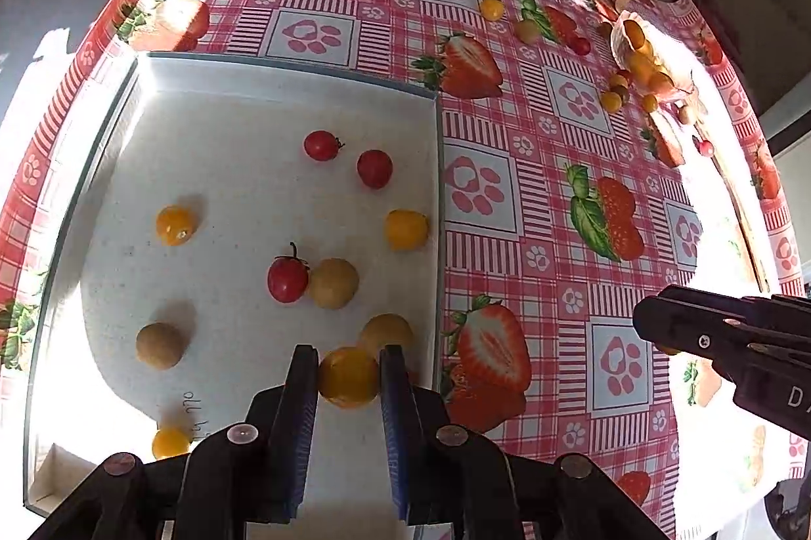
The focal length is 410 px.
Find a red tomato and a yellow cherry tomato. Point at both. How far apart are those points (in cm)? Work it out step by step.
Red tomato: at (288, 279), depth ≈ 20.7 cm
Yellow cherry tomato: at (347, 378), depth ≈ 11.6 cm
Offset in the image plane ≈ 3.9 cm
Depth offset = 20.7 − 11.6 = 9.1 cm
Total distance = √(offset in the image plane² + depth offset²) = √(3.9² + 9.1²) = 9.9 cm
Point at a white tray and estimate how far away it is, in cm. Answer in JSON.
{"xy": [280, 75], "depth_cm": 24.3}
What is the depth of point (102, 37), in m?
0.225
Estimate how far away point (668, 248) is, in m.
0.286
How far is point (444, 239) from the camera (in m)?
0.219
